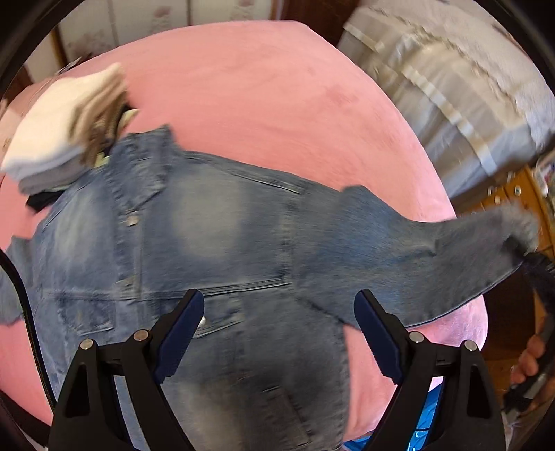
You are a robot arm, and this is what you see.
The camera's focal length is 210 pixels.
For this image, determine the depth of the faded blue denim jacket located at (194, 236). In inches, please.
Somewhere near 11.1in.

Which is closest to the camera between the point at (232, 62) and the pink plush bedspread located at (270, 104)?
Closer: the pink plush bedspread located at (270, 104)

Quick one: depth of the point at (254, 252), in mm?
That's 282mm.

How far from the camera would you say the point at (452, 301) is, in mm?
Depth: 286mm.

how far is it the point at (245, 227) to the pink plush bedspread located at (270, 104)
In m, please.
About 0.300m, straight-line.

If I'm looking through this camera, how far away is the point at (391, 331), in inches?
That's 2.9in.

